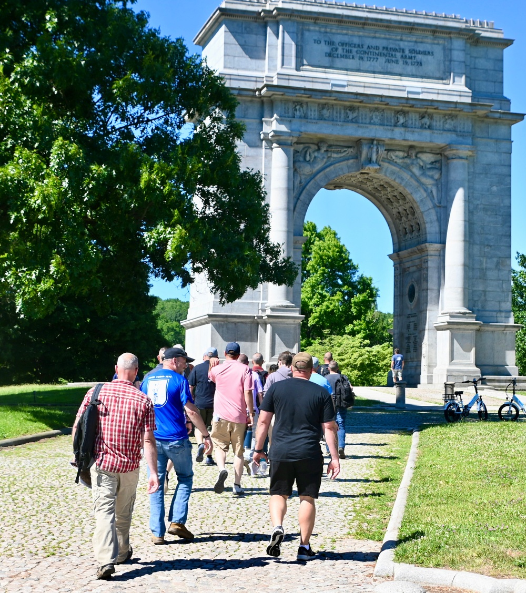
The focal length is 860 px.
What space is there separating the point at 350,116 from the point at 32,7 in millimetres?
16258

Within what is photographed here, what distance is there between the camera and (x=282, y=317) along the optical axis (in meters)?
31.3

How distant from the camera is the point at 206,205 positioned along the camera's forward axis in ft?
69.9

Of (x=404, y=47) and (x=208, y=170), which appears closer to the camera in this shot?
(x=208, y=170)

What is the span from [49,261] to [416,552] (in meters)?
11.9

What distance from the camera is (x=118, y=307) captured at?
74.5 ft

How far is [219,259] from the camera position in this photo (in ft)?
65.0

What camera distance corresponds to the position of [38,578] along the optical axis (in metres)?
6.87

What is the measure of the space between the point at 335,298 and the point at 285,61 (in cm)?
2650

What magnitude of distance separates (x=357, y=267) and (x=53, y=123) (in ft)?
142

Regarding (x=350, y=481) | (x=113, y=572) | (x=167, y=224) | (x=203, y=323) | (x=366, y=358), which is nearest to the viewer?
(x=113, y=572)

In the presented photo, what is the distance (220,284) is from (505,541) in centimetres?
1333

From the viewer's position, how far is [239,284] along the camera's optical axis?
66.2 ft

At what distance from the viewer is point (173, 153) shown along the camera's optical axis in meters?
19.0

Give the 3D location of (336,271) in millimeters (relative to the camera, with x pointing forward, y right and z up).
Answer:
(59062, 5096, 1759)

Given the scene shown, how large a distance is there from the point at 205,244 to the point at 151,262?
6.53 feet

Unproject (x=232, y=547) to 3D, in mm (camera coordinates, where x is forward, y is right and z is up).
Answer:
(8086, -286, -2371)

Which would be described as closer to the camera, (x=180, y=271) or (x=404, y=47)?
(x=180, y=271)

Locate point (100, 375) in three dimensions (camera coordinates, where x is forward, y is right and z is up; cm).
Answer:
(4497, -855, -416)

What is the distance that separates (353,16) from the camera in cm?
3294

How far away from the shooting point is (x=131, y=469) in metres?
7.14

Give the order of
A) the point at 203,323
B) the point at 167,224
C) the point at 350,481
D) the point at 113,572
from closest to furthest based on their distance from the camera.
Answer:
the point at 113,572 → the point at 350,481 → the point at 167,224 → the point at 203,323

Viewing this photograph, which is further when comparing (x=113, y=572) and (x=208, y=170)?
(x=208, y=170)
